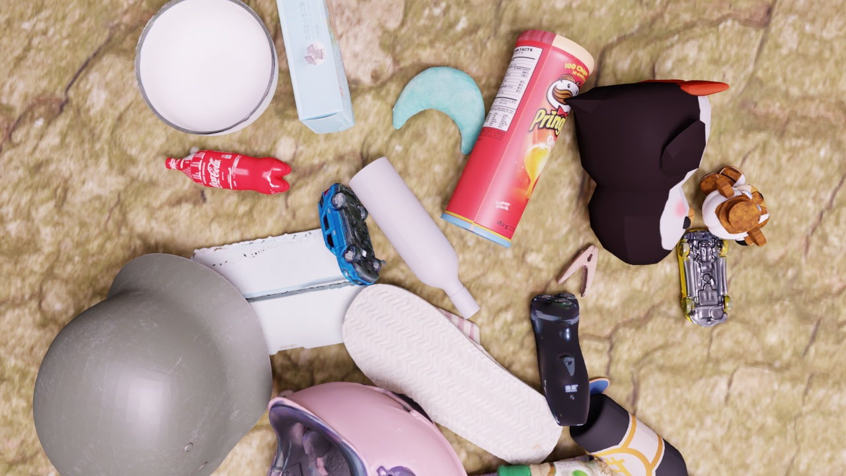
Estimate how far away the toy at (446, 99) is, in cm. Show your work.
Edge pixels: (402, 90), (484, 121)
Real span across the view: about 9.8 cm
Apparent span = sqrt((484 - 402)^2 + (121 - 90)^2) = 88 px
Focal length: about 610 px
Distance = focal length * real span / apparent span = 610 * 9.8 / 88 = 67.9 cm
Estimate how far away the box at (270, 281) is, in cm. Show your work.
Edge pixels: (195, 250), (342, 340)
Real span across the view: about 19.5 cm
Apparent span = sqrt((342 - 195)^2 + (340 - 250)^2) = 172 px
Distance = focal length * real span / apparent span = 610 * 19.5 / 172 = 69.2 cm
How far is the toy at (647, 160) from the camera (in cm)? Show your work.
Edge pixels: (647, 80), (647, 264)
Real span across the view: about 18.6 cm
Apparent span = 264 - 80 = 184 px
Distance = focal length * real span / apparent span = 610 * 18.6 / 184 = 61.7 cm
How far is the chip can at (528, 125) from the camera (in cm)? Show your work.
Edge pixels: (562, 37), (475, 233)
Real span across the view: about 22.9 cm
Apparent span = sqrt((562 - 475)^2 + (233 - 37)^2) = 214 px
Distance = focal length * real span / apparent span = 610 * 22.9 / 214 = 65.3 cm
